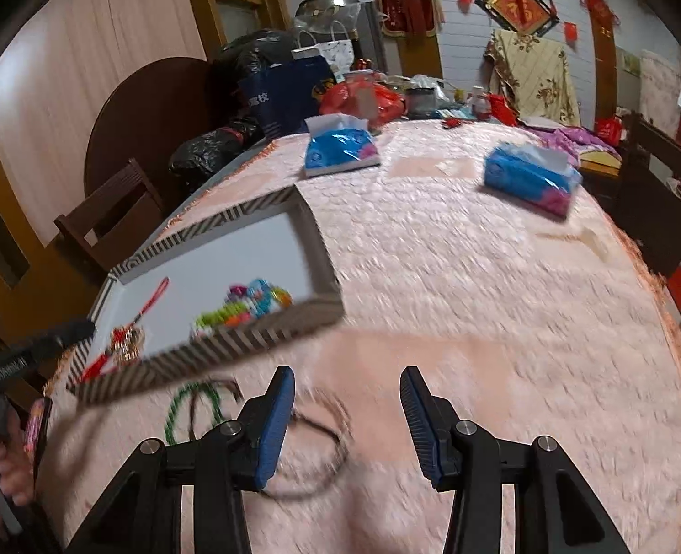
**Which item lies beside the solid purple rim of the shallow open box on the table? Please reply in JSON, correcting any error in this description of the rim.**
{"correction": "The rim of the shallow open box is not solid purple; it has dark and light stripes.", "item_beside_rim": "a pile of colourful bands or beads"}

**i need the depth for the worktop at (477, 298)**
21.7 cm

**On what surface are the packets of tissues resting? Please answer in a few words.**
A table with a pale pink, textured cover.

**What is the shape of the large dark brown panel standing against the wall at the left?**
The panel has a rounded, curved outline.

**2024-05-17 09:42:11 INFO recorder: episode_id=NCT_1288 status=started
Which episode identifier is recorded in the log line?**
The recorded episode identifier is NCT_1288.

